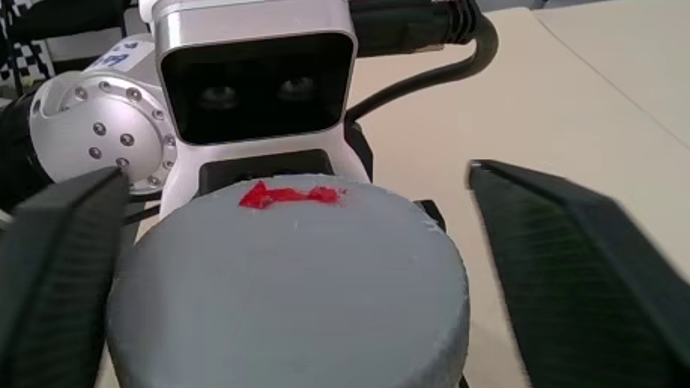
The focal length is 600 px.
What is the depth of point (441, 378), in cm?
6.9
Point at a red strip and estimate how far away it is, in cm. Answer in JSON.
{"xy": [262, 196], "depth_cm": 10.0}
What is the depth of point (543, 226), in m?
0.079
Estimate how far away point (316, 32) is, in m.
0.126
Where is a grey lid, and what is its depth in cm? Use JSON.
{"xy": [289, 337], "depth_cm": 7.3}
